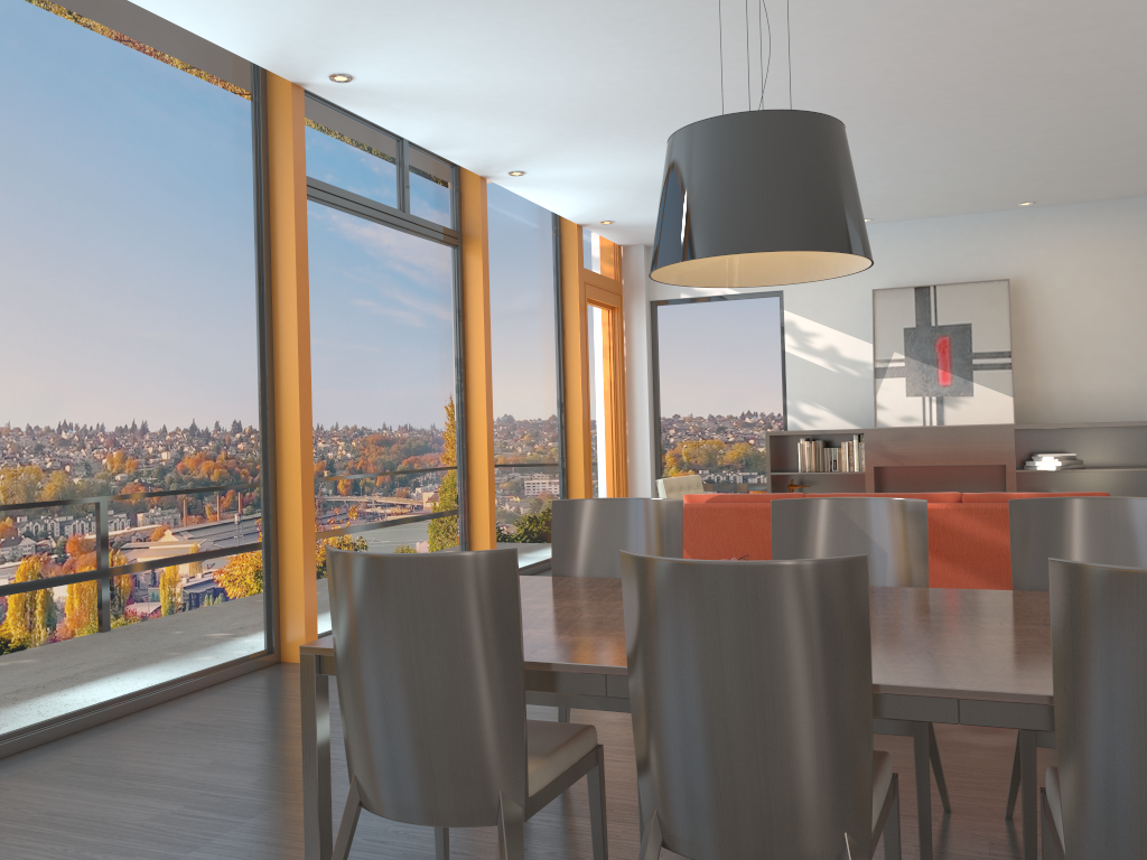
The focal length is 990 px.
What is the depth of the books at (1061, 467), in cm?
862.0
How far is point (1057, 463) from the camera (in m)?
8.602
